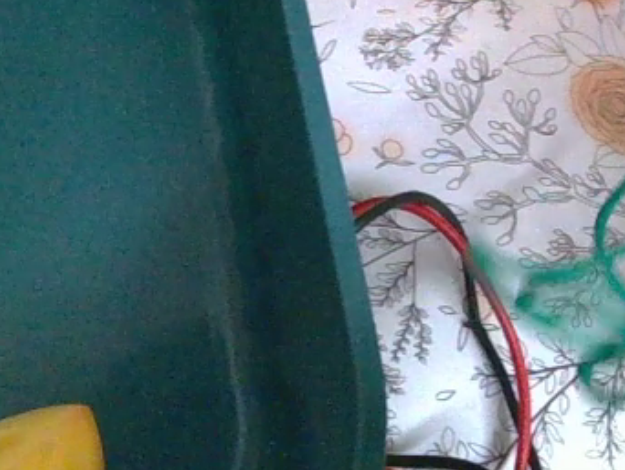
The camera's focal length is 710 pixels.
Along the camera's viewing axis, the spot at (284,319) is 16.9 centimeters out.
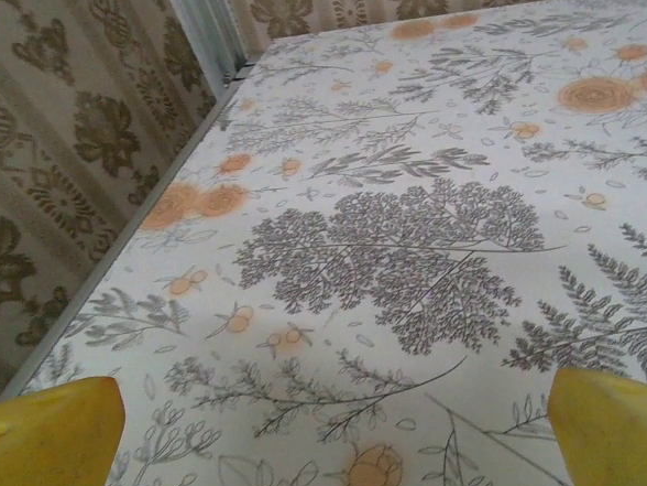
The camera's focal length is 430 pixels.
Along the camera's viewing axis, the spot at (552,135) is 24.2 centimeters out.
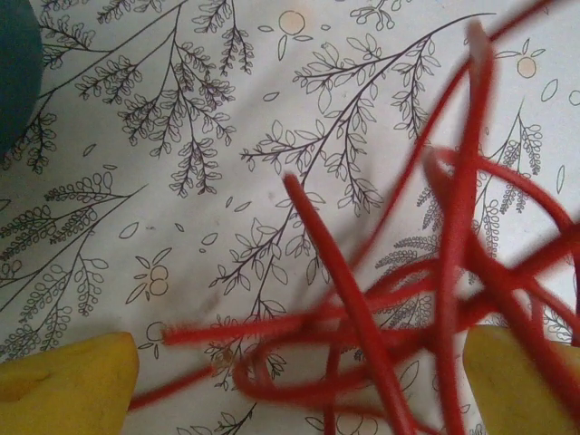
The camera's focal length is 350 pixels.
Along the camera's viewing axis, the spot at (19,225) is 10.0 centimeters out.
